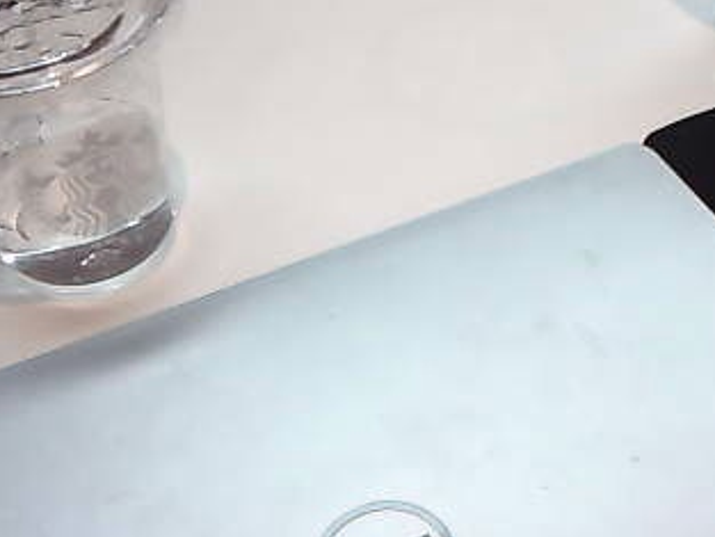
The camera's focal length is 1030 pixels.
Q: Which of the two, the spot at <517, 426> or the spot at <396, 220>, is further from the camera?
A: the spot at <396, 220>
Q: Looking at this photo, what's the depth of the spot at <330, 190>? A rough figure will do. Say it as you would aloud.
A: sixteen inches
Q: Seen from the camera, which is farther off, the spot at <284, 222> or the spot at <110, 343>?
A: the spot at <284, 222>
